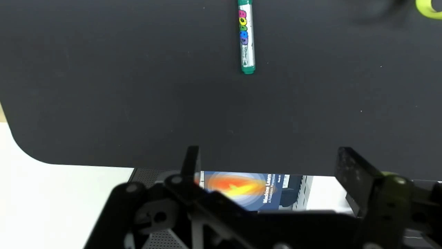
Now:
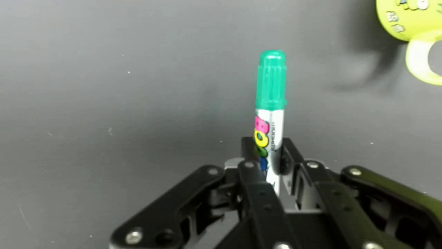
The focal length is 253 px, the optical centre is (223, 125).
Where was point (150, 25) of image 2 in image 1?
out of view
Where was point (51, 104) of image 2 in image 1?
[147, 30]
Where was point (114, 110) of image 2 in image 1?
[191, 36]
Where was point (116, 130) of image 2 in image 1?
[192, 51]
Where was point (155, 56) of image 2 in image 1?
out of view
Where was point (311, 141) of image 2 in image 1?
[335, 62]
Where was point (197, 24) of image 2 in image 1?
out of view
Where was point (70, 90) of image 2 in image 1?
[161, 20]
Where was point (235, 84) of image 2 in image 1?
[282, 16]
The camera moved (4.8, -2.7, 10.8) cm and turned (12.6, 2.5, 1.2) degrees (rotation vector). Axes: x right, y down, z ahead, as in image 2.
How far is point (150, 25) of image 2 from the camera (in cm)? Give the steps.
Same point in image 1: out of view, so can't triangulate
Estimated depth ≈ 23.0 cm
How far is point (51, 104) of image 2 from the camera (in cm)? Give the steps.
Same point in image 1: (147, 30)
Lens distortion: small
Corrected for the turn = (147, 30) rotated by (-12.6, -2.5, -1.2) degrees = (138, 90)
Disparity in x = 138 − 51 = 87 px
Pixels from centre = 138 − 223 = -85 px
Depth = (focal length × move right − pixels from centre × move ahead) ÷ disparity = (253 × 4.8 − (-85) × 10.8) ÷ 87 = (1214.4 − (-918)) ÷ 87 = 2132.4 ÷ 87 = 24.5 cm
